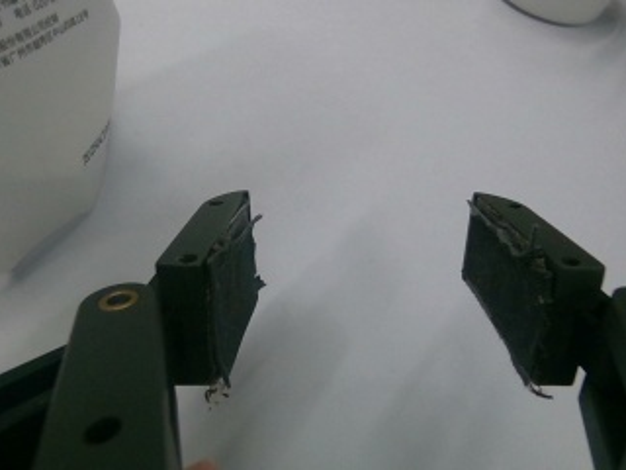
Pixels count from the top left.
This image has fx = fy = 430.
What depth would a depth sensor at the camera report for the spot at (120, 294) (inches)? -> 3.0 inches
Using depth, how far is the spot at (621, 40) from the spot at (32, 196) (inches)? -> 13.5 inches
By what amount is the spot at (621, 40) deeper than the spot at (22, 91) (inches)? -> 6.5 inches
